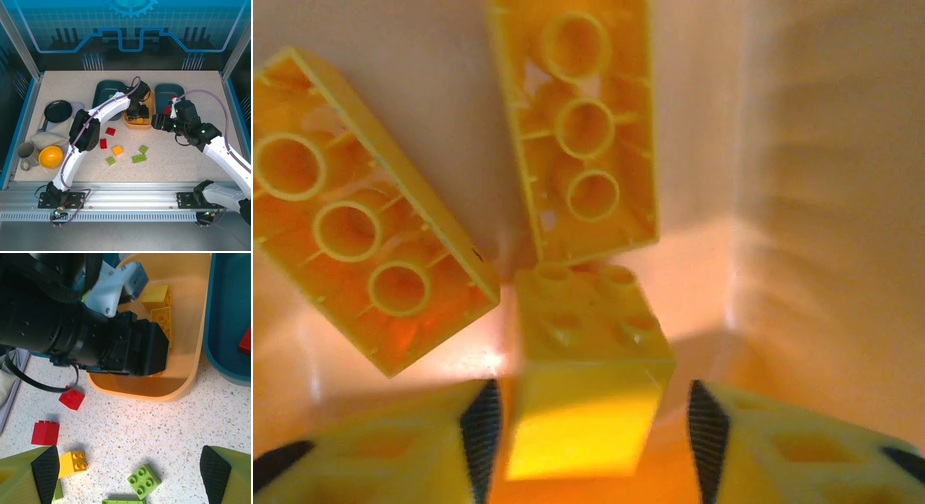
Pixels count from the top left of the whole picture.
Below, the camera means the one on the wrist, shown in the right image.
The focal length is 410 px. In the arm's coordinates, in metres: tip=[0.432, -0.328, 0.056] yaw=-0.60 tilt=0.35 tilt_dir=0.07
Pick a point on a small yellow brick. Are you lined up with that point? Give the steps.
Small yellow brick: pixel (584, 368)
Where the gripper would land: (594, 401)
Offset right in the image ~ -0.003 m
Offset up in the image ~ 0.012 m
Image right, in the arm's axes = (cos(yaw), sin(yaw)) = (cos(-0.60), sin(-0.60)) = (0.825, -0.565)
Image up, in the arm's axes = (-sin(yaw), cos(yaw)) = (0.565, 0.825)
Move = offset right * image right + offset up * image up = -0.003 * (0.825, -0.565) + 0.012 * (0.565, 0.825) = (0.004, 0.012) m
Goal = tip + move = (0.432, -0.328) + (0.004, 0.012) = (0.436, -0.316) m
Length of the move = sqrt(0.004**2 + 0.012**2) = 0.013 m
Lined up (within 0.02 m)? 0.013 < 0.02, so yes
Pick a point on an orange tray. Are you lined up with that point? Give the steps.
Orange tray: pixel (820, 210)
Where the gripper would land: (594, 401)
Offset right in the image ~ 0.065 m
Offset up in the image ~ 0.040 m
Image right, in the arm's axes = (cos(yaw), sin(yaw)) = (cos(-0.60), sin(-0.60)) = (0.825, -0.565)
Image up, in the arm's axes = (-sin(yaw), cos(yaw)) = (0.565, 0.825)
Move = offset right * image right + offset up * image up = 0.065 * (0.825, -0.565) + 0.040 * (0.565, 0.825) = (0.076, -0.004) m
Goal = tip + move = (0.432, -0.328) + (0.076, -0.004) = (0.508, -0.332) m
Length of the move = sqrt(0.076**2 + (-0.004)**2) = 0.076 m
Lined up (within 0.02 m)? 0.076 >= 0.02, so no
